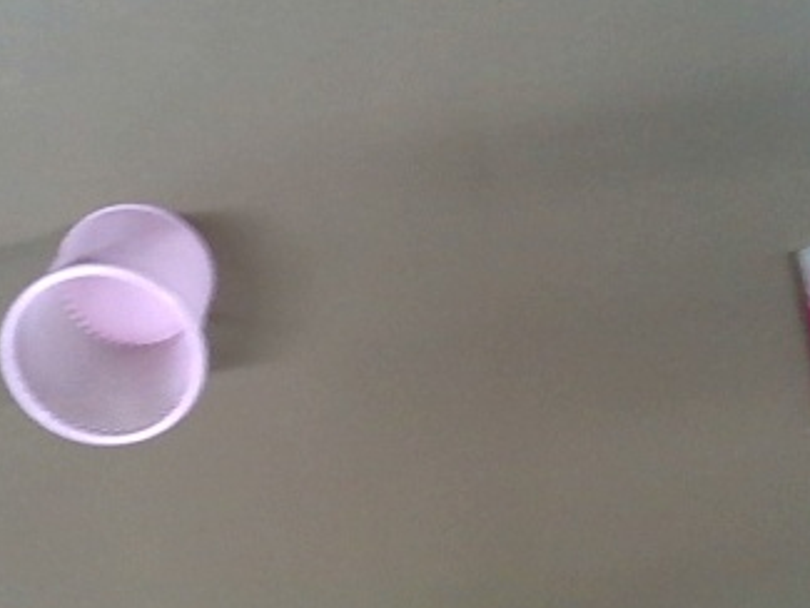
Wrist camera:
[INFO] estimated width of the pink cup: 90 mm
